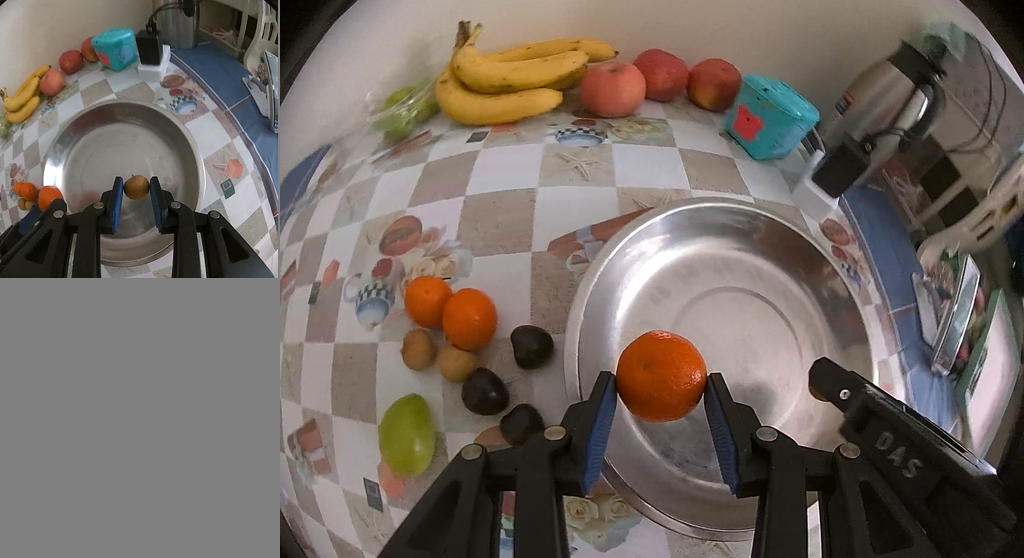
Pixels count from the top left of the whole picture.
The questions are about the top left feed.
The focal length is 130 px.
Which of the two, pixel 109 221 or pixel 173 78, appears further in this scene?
pixel 173 78

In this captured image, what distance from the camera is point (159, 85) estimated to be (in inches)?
9.22

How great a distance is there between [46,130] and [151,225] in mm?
274

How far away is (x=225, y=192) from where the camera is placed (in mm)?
143

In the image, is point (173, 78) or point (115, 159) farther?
point (173, 78)

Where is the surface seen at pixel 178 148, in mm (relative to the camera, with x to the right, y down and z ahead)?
(52, 12, 166)

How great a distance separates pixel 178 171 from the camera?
16.3cm

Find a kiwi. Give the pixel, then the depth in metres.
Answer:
(136, 187), 0.113 metres

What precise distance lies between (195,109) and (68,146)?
0.218 meters

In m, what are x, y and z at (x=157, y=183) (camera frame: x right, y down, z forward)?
(0.016, 0.037, 0.104)

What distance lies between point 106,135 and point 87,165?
2.22 inches

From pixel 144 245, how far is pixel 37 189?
0.218 metres

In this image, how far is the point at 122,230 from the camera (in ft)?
0.475

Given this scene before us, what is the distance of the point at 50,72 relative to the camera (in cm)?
24.1

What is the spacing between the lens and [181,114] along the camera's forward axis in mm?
201

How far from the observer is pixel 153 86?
0.235m

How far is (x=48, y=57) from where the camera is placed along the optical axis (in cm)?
28.6

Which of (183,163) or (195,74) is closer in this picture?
(183,163)
